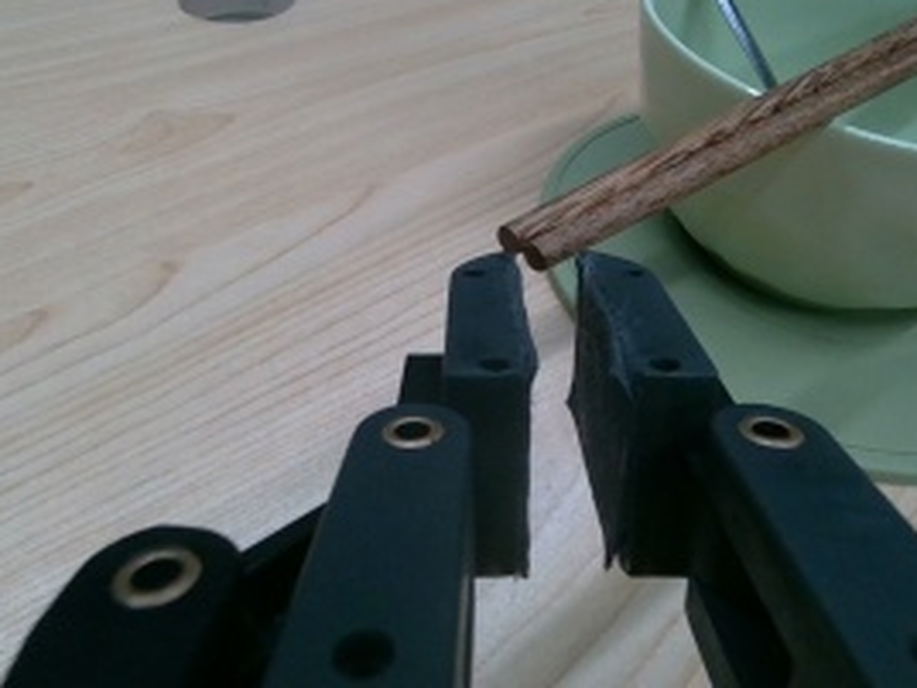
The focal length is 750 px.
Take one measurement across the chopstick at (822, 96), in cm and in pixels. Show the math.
Actual span ≈ 1.1 cm
Endpoints: (808, 69), (833, 118)
Span in pixels = √((833 − 808)² + (118 − 69)²) = 55 px
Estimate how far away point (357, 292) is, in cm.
20.0
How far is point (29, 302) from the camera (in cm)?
18.9
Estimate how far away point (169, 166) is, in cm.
23.6
